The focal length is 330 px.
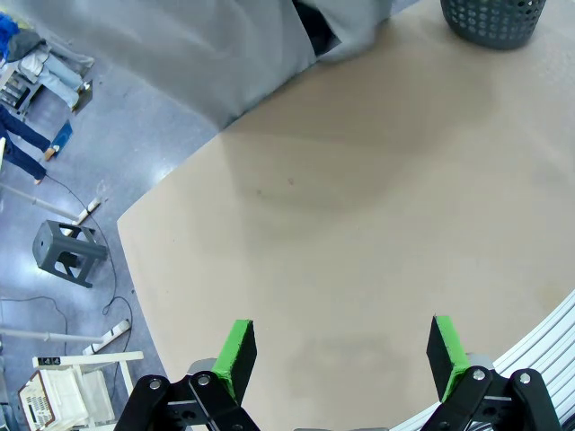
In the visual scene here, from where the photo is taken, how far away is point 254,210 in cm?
53.5

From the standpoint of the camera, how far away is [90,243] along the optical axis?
5.823ft

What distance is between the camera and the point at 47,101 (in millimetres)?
3071

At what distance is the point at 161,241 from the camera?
1.938 ft

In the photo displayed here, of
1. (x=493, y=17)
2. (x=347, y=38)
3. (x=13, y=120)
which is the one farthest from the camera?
(x=13, y=120)

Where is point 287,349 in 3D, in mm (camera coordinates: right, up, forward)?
(2, -191, 450)

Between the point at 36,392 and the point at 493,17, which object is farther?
the point at 36,392

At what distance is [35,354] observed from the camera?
189.1cm

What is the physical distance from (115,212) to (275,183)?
175.6 centimetres

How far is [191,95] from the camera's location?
0.515 meters

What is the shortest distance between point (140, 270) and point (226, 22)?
47.4 centimetres

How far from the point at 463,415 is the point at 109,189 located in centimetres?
233.1

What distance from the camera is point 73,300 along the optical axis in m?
1.868

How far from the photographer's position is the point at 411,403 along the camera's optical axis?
0.366m

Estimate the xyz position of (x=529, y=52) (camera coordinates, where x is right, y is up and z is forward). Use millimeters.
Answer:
(455, 313, 423)

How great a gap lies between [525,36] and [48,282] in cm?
293.9

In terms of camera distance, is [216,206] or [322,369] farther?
[216,206]

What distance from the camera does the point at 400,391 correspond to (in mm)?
377

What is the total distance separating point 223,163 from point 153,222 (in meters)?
0.187

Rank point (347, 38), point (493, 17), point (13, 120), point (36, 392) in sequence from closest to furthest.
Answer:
point (493, 17) → point (347, 38) → point (36, 392) → point (13, 120)

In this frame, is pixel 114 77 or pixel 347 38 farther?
pixel 114 77

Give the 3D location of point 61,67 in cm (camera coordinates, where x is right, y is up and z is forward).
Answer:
(-213.3, 144.1, 230.6)

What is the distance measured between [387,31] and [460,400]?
646mm
